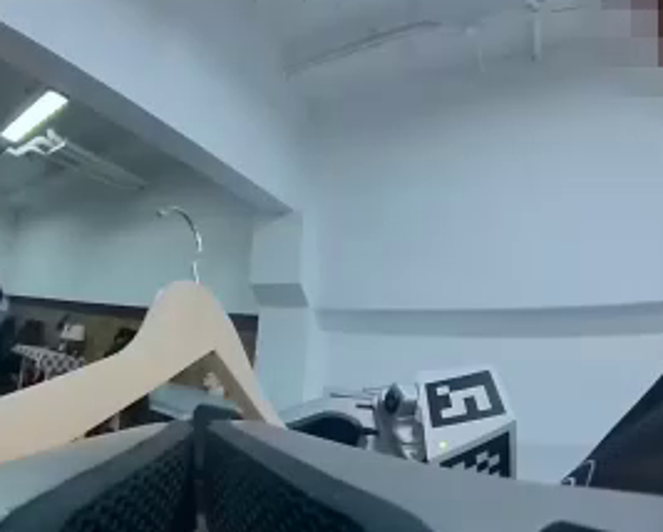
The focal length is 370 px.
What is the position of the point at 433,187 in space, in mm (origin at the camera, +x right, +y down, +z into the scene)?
(659, -487, 2481)

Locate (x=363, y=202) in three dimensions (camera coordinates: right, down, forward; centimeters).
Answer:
(22.6, -42.5, 262.3)

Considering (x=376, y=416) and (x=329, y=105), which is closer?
(x=376, y=416)

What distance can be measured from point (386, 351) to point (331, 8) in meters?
2.235

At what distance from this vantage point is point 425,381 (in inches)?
12.64

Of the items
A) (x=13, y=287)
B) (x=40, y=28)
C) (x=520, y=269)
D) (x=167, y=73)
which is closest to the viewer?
(x=40, y=28)

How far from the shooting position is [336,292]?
258.7cm

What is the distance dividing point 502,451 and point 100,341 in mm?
4105

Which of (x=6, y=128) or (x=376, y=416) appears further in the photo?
(x=6, y=128)

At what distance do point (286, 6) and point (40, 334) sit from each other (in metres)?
4.689

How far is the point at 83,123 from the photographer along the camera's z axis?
2.959 metres

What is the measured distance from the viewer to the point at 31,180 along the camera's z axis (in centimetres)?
385.3

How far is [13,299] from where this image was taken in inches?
165.71

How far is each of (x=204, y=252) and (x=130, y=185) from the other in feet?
4.537

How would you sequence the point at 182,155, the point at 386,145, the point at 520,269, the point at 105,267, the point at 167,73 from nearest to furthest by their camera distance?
the point at 167,73
the point at 182,155
the point at 520,269
the point at 386,145
the point at 105,267

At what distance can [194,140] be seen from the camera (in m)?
1.697

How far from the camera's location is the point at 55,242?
410.1cm

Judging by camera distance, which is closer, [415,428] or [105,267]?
[415,428]

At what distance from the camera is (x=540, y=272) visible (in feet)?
7.185

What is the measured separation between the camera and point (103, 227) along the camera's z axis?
379.2 cm

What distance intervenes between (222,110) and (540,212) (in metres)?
1.908

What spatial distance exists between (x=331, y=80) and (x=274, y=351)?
2054 mm

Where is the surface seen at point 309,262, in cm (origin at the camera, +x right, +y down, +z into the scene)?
(-14.5, -2.4, 257.4)
